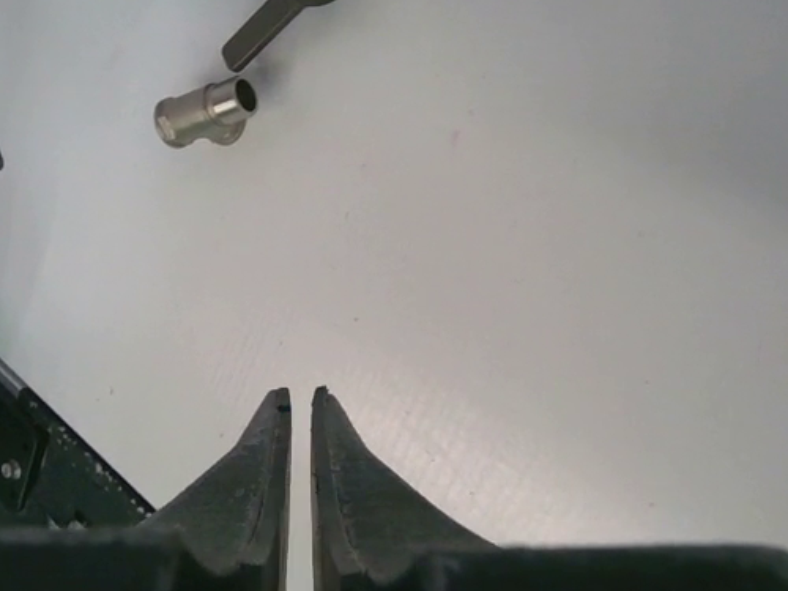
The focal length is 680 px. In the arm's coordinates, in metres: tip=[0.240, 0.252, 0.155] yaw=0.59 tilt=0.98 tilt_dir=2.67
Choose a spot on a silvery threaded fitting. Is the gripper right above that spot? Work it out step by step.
Silvery threaded fitting: pixel (207, 114)
Spot straight below the gripper: (526, 343)
Offset right in the image ≈ -0.147 m
Offset up in the image ≈ 0.103 m
Image right, in the arm's axes = (cos(yaw), sin(yaw)) = (cos(0.59), sin(0.59)) = (0.831, 0.556)
Image up, in the arm's axes = (-sin(yaw), cos(yaw)) = (-0.556, 0.831)
Move = offset right * image right + offset up * image up = -0.147 * (0.831, 0.556) + 0.103 * (-0.556, 0.831) = (-0.179, 0.004) m
New position = tip + move = (0.240, 0.252) + (-0.179, 0.004) = (0.061, 0.256) m
Length of the move = sqrt((-0.179)^2 + 0.004^2) = 0.179 m
Lined up (within 0.02 m)? 0.179 >= 0.02, so no
